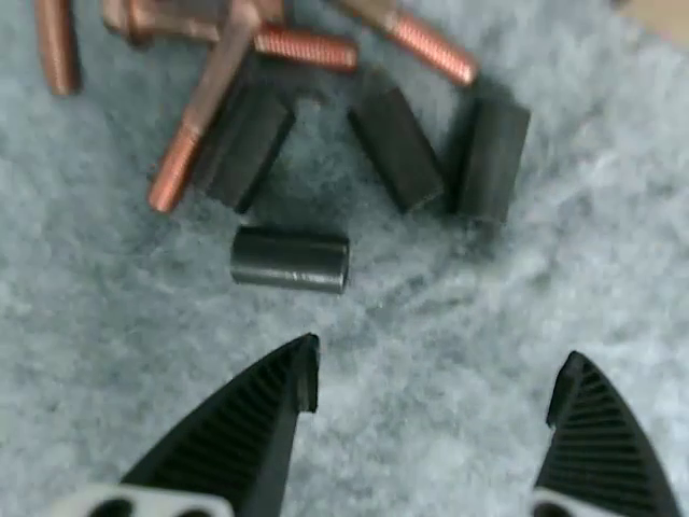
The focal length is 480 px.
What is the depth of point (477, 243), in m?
0.153
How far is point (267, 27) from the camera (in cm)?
13.9
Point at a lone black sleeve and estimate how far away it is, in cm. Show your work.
Position in the image: (291, 260)
Edge pixels: (230, 251), (348, 264)
Span in the image = √((348 - 230)² + (264 - 251)²) = 119 px
Real span ≈ 3.5 cm
Depth = focal length · real span / span in the image = 480 · 3.5 / 119 = 14.1 cm
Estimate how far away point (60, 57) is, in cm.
14.6
